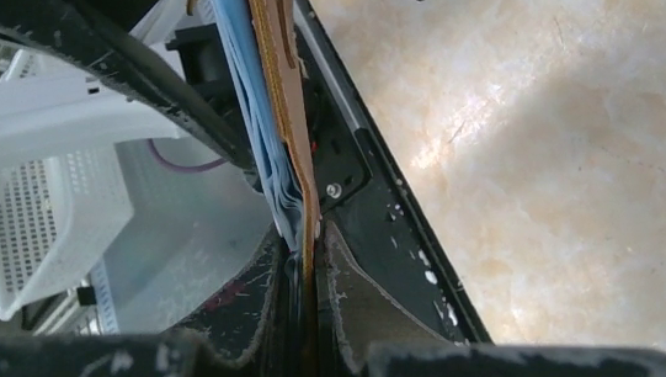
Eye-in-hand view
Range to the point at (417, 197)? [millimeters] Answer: 443 mm.
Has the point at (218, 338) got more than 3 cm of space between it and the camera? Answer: Yes
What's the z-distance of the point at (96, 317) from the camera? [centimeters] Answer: The depth is 76.9 cm.
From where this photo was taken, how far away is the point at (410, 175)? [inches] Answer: It's roughly 17.6 in from the lens.
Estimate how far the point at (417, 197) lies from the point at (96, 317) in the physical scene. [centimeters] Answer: My estimate is 55.4 cm.
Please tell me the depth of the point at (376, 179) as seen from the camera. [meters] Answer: Around 0.467 m.
